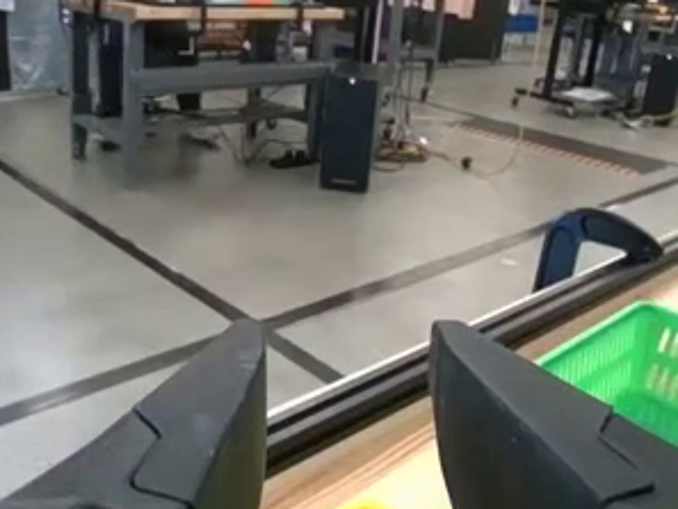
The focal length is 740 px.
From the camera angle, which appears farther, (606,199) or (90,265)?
(606,199)

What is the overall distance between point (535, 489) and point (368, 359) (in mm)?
2176

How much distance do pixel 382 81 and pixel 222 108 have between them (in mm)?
1089

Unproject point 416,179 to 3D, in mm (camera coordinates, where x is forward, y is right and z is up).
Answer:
(4105, 418, 417)

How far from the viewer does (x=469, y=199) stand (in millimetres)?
3823

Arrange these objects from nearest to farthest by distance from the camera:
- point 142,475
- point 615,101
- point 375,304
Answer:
point 142,475 → point 375,304 → point 615,101

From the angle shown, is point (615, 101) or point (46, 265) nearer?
point (46, 265)

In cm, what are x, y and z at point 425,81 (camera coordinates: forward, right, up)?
(586.7, 67.4, 137.4)

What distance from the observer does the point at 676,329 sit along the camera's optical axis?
46.5 cm

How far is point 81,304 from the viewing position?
2371mm

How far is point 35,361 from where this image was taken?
2.02 metres

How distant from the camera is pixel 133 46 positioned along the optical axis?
129.44 inches

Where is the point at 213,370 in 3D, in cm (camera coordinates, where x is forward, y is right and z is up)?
(8.5, -1.5, -1.3)

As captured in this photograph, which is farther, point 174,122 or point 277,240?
point 174,122

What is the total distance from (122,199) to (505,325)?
3.04 metres

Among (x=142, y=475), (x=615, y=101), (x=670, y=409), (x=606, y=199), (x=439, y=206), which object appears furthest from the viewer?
(x=615, y=101)

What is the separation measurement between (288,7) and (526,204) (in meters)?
1.55

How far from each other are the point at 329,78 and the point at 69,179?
1.38m

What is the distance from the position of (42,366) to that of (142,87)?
1676 millimetres

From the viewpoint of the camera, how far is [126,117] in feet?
11.02

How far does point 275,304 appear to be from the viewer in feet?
8.25

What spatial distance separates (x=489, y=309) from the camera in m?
2.65

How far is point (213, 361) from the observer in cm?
8.8
